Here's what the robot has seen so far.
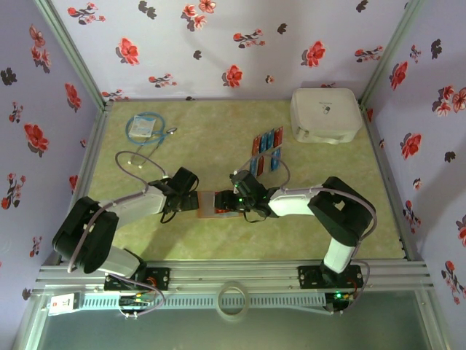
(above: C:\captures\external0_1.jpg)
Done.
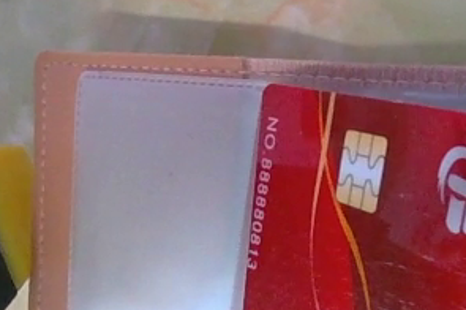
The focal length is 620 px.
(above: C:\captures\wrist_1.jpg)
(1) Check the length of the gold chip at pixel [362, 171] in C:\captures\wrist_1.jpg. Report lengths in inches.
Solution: 0.4 inches.
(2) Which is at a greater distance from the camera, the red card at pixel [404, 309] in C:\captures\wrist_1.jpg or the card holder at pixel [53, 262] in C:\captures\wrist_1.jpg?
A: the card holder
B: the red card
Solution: A: the card holder
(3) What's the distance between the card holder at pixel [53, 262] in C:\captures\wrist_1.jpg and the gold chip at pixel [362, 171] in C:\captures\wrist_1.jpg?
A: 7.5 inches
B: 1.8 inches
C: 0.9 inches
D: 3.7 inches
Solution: D: 3.7 inches
